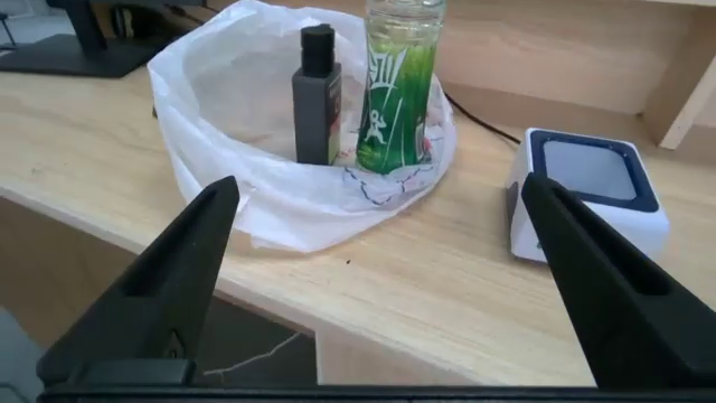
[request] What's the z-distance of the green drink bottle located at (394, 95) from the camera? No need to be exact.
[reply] 34 centimeters
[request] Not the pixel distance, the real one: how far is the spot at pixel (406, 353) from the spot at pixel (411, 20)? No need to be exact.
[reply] 26 centimeters
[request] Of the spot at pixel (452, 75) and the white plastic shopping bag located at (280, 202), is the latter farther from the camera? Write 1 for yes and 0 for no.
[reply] 0
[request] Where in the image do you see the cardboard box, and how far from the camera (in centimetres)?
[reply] I don't see any cardboard box in this image.
